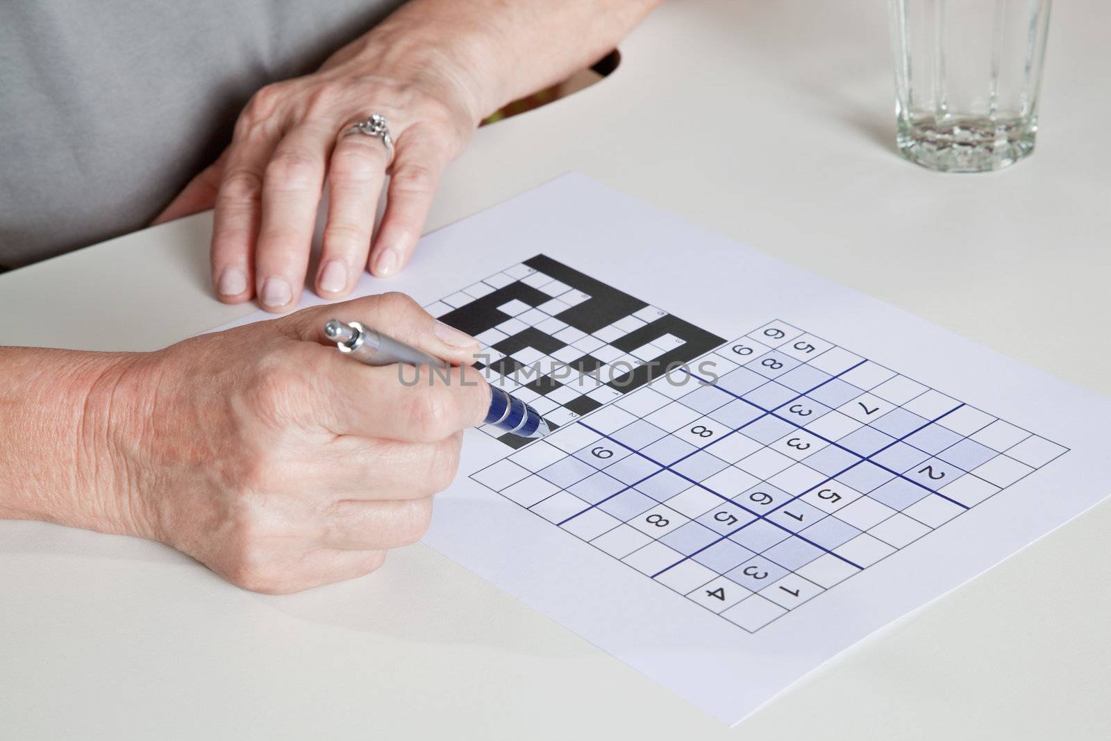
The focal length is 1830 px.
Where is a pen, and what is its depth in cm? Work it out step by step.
Location: (407, 355)
Endpoints: (327, 323), (549, 430)
Apparent size = √((549 - 327)² + (430 - 323)²) = 246 px
Real size ≈ 8.9 cm
Depth = focal length × real size / apparent size = 1830 × 8.9 / 246 = 66.2 cm
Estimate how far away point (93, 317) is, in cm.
85.6
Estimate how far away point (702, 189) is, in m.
0.924
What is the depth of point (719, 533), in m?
0.690
